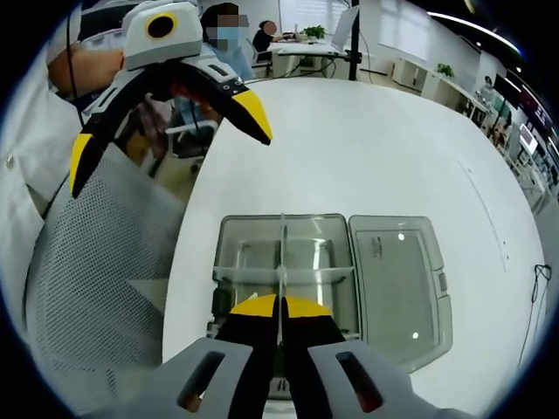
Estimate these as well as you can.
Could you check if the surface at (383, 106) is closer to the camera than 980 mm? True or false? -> True.
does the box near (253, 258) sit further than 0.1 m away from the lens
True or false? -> True.
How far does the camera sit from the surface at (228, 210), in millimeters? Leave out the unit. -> 233
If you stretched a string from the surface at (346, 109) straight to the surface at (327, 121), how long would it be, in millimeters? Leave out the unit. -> 95
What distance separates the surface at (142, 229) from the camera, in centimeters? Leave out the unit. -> 18.3
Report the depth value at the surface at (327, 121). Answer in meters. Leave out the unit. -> 0.341
